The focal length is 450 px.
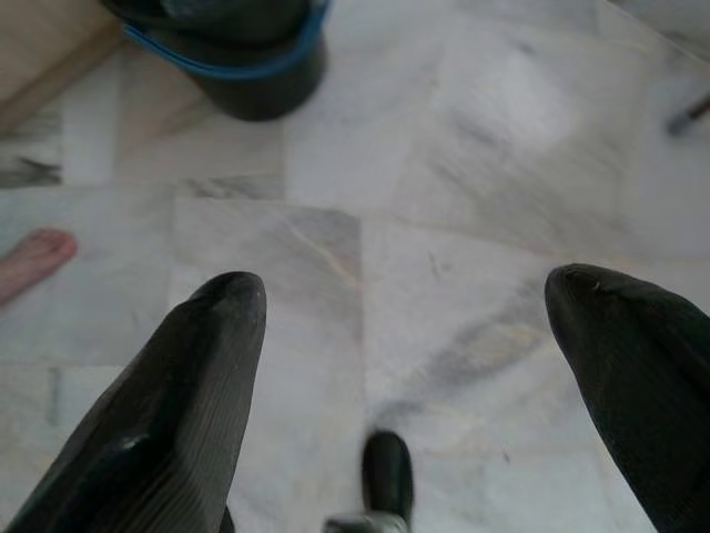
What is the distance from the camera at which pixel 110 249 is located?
2.685 feet

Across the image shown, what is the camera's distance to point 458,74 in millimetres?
775

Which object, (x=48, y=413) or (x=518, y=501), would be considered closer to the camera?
(x=518, y=501)

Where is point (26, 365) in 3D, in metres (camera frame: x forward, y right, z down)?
(0.800, -0.585, 0.185)

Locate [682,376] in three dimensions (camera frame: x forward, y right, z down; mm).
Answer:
(60, 45, 16)

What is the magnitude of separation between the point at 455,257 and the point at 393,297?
11.6 cm

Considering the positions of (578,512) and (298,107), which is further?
(298,107)

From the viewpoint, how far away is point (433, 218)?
71.6 cm

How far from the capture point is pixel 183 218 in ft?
2.64

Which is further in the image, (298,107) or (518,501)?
(298,107)

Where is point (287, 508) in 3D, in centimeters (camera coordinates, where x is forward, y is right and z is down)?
(66.0, -9.6, 36.4)

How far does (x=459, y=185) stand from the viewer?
723mm

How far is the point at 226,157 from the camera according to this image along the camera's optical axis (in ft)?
2.68

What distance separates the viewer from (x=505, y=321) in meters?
0.67

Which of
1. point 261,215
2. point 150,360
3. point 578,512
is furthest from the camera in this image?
point 261,215

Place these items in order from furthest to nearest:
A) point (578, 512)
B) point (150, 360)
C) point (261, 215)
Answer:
point (261, 215) → point (578, 512) → point (150, 360)

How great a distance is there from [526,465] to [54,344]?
0.81 m

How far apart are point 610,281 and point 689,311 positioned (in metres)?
0.01

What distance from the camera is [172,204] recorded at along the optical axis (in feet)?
2.67

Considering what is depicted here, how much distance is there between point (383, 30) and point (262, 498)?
2.666 ft

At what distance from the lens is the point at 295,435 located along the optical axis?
0.68m

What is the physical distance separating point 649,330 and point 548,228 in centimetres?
68.8

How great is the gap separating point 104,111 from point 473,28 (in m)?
0.71
